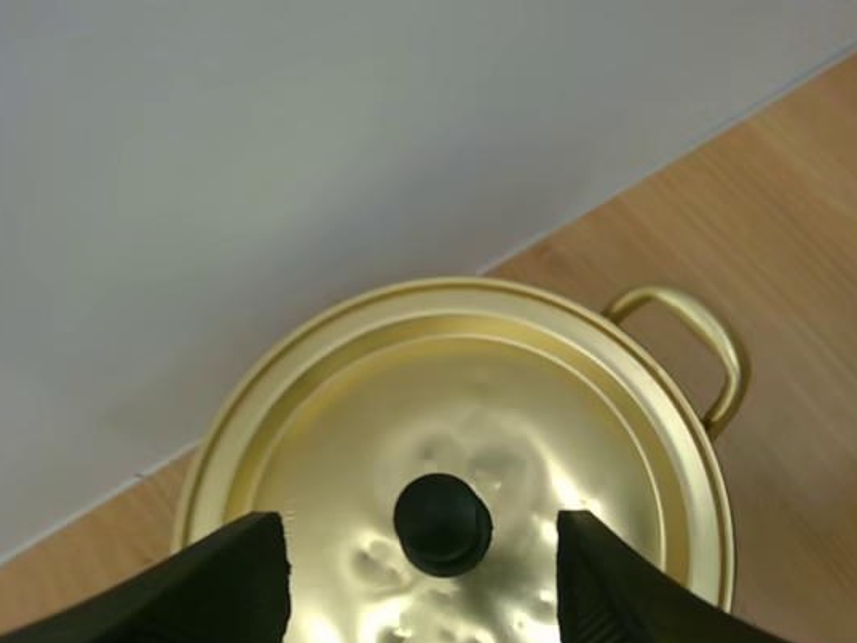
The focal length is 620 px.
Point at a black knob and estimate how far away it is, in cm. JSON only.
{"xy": [441, 519], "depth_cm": 16.9}
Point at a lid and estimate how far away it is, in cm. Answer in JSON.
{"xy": [420, 431], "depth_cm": 20.6}
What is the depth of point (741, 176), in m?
0.315
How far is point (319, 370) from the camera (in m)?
0.211
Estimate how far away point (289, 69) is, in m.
0.151
